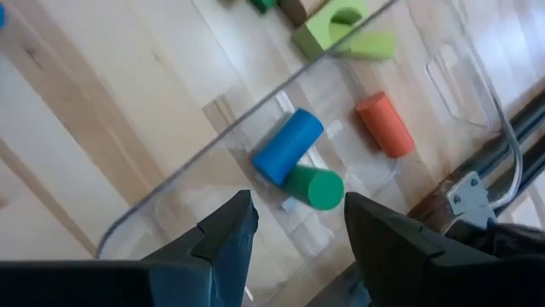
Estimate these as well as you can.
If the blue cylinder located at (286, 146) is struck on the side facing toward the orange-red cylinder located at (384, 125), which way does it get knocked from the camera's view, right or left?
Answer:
left
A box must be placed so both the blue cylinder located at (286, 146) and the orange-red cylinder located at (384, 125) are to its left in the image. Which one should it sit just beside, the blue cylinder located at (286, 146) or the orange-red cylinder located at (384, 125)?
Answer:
the orange-red cylinder
